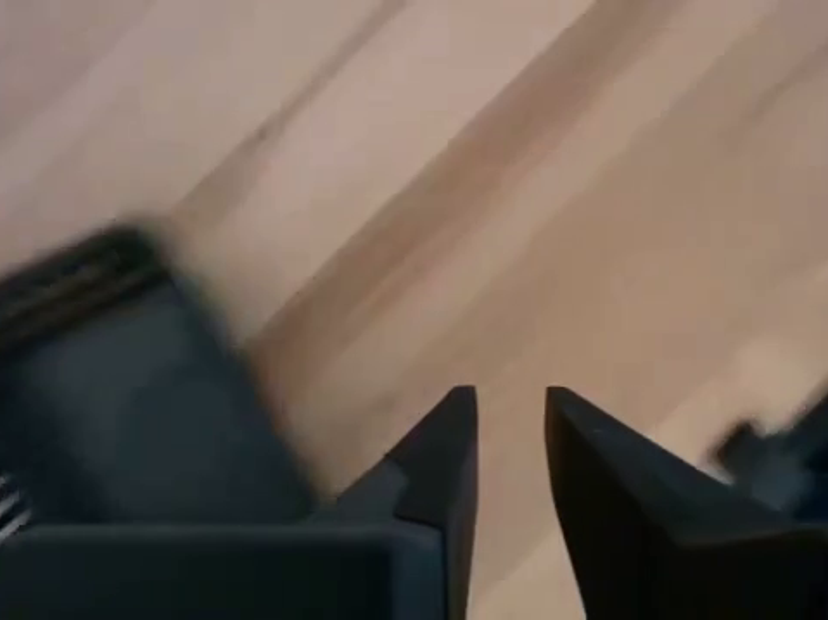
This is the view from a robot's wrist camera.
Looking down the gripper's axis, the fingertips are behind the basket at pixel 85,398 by 73 millimetres.
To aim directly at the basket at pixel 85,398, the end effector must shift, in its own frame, down.
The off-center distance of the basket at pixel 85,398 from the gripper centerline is 137 millimetres to the left.
